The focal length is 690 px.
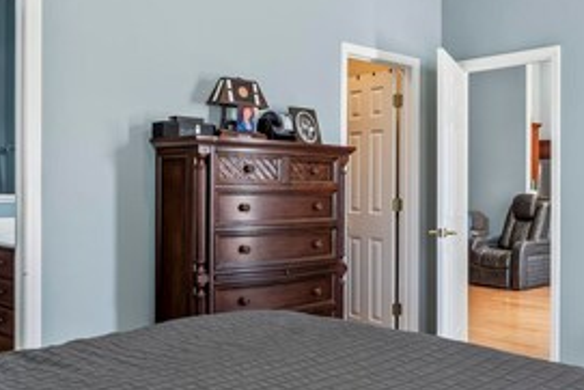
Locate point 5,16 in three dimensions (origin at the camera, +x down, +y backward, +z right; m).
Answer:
(-1.27, -5.39, -1.98)

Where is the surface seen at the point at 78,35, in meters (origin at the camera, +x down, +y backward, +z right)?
(-0.69, -3.24, -0.90)

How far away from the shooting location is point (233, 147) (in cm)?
324

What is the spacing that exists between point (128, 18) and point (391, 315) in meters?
2.59

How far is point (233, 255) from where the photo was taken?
325 centimetres

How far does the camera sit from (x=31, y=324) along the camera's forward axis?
3119 mm

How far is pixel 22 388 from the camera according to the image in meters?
1.44

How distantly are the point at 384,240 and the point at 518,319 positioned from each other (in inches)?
68.2

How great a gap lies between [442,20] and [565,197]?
1.63m

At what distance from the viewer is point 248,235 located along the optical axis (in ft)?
10.9

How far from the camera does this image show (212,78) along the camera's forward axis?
12.1 ft

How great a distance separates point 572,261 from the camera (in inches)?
155

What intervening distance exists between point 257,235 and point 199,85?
0.85 metres

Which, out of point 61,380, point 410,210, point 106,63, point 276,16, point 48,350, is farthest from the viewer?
point 410,210

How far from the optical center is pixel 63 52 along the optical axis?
10.5ft

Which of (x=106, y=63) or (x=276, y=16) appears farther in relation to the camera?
(x=276, y=16)

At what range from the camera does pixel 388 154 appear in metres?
4.83

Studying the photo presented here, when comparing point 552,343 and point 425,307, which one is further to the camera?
point 425,307

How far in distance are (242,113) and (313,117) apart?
535 mm

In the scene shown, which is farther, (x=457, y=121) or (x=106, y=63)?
(x=457, y=121)

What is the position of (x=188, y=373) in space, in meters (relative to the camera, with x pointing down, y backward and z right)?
(0.37, -1.49, -0.20)

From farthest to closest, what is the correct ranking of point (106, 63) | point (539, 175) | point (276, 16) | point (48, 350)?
point (539, 175), point (276, 16), point (106, 63), point (48, 350)

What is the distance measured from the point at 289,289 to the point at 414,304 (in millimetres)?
1526
